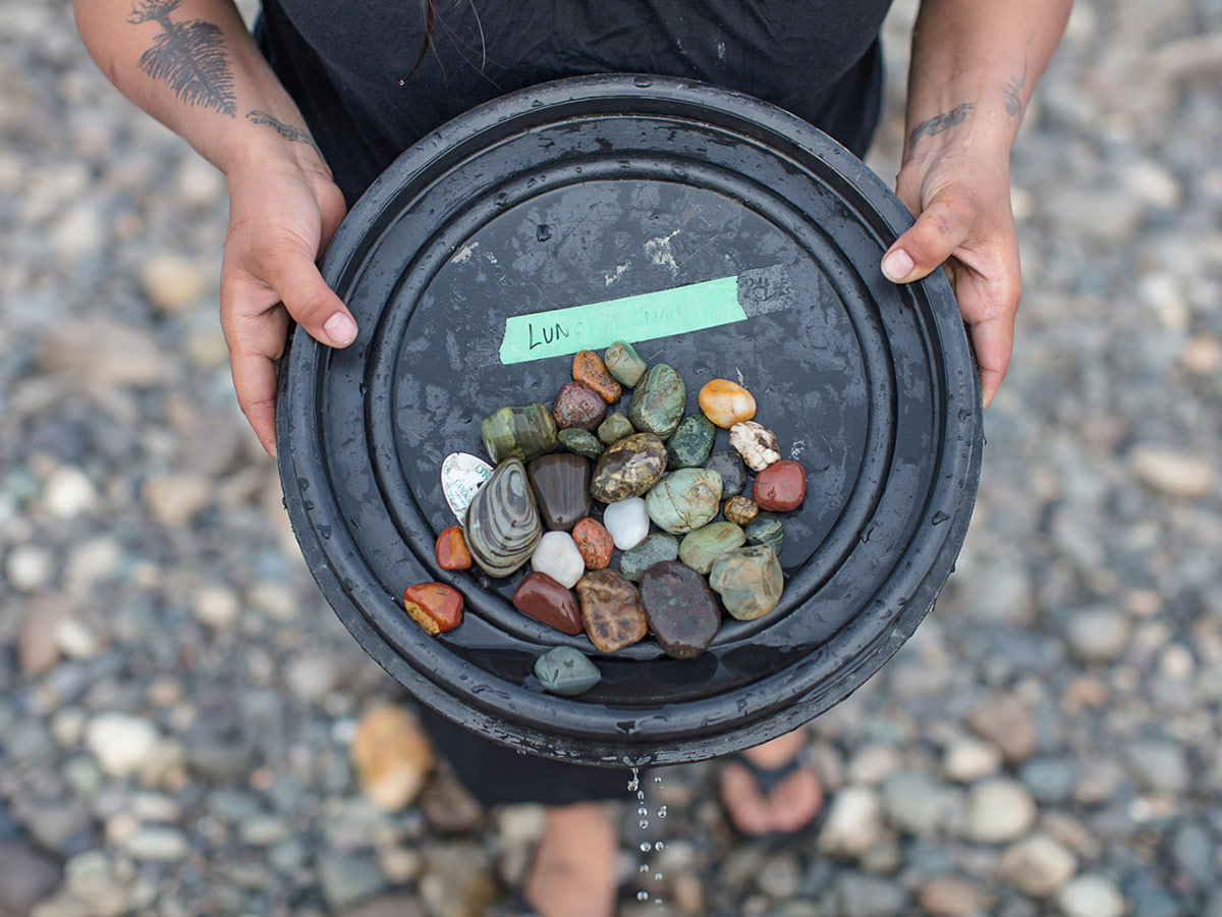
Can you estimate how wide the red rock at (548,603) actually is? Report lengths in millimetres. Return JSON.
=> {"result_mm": 19}
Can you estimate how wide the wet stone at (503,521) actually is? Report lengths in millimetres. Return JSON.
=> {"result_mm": 33}
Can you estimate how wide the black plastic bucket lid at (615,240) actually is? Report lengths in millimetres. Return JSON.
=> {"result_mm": 308}
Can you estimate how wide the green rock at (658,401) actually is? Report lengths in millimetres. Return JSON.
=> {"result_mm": 24}
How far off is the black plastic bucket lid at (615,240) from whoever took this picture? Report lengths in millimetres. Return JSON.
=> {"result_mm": 635}
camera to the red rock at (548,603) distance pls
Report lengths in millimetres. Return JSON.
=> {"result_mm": 596}
